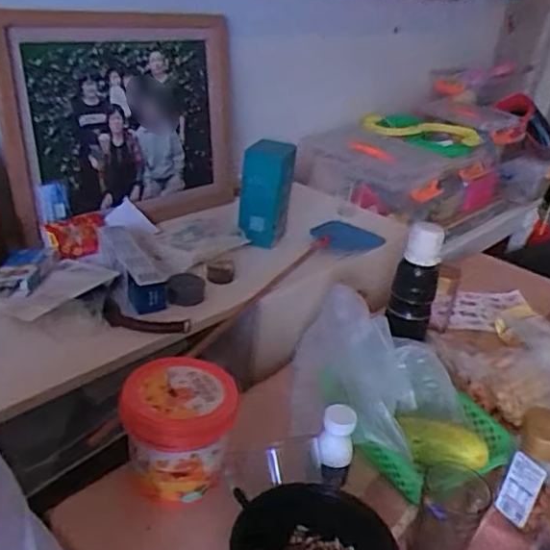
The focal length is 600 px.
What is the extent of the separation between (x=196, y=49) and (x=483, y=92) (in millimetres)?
1077

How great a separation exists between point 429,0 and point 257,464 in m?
1.461

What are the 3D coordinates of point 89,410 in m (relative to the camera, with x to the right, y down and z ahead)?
(-0.269, 0.196, 0.874)

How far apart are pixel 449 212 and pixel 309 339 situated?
0.784 m

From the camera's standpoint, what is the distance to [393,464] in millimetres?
769

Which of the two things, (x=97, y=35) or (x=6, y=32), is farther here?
(x=97, y=35)

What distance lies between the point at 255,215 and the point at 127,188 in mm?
242

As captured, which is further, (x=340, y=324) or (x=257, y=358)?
(x=257, y=358)

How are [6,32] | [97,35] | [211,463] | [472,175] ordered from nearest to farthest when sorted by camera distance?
1. [211,463]
2. [6,32]
3. [97,35]
4. [472,175]

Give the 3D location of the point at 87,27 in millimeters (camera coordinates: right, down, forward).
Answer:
(-300, -397, 957)

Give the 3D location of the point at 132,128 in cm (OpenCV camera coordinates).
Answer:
(-26.3, -27.0, 110.5)

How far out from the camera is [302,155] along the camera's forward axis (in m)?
1.489

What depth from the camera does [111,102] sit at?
1.069 metres

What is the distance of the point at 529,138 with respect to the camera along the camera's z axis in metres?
1.798

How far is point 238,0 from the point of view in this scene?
126.7 centimetres

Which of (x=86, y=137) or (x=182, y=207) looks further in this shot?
(x=182, y=207)

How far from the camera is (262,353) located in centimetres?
112.5

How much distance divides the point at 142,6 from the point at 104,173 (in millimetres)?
314

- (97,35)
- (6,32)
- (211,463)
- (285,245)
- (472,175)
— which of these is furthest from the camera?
(472,175)

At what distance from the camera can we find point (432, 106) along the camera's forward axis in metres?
1.811

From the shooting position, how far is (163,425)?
65.4 cm

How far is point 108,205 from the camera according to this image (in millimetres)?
1083

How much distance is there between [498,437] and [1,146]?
33.59 inches
